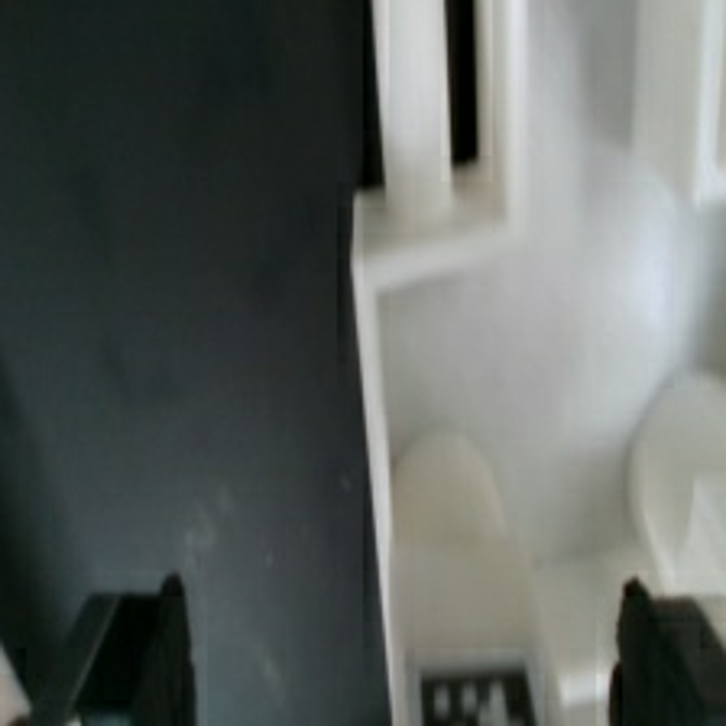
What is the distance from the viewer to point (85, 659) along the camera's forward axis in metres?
0.071

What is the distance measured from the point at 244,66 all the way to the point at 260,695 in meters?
0.109

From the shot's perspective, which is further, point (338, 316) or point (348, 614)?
point (348, 614)

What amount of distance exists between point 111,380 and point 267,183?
0.177 feet

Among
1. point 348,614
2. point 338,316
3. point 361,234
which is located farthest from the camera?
point 348,614

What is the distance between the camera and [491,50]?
0.386 feet

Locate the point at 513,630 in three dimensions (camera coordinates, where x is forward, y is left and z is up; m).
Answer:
(0.100, -0.028, -0.030)

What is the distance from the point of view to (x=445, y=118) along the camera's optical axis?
0.106m

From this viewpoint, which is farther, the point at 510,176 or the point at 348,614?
the point at 348,614

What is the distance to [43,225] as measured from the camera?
12.9 cm

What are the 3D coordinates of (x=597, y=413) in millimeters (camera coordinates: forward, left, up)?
(139, -62, -9)

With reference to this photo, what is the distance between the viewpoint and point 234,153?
125 mm

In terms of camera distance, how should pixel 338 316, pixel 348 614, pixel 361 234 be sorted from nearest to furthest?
1. pixel 361 234
2. pixel 338 316
3. pixel 348 614

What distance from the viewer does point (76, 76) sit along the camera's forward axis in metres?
0.121

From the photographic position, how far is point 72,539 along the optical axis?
0.495ft

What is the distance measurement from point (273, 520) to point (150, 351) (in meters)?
0.043

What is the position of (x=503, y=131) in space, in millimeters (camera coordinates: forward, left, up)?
(121, -32, 30)

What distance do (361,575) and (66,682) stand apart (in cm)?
9.5

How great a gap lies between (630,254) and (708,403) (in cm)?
3.0

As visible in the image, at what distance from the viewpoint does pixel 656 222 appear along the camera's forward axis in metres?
0.127

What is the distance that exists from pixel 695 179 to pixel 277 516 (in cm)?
11.6

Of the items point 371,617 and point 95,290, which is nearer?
point 95,290

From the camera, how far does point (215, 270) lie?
13.2 cm
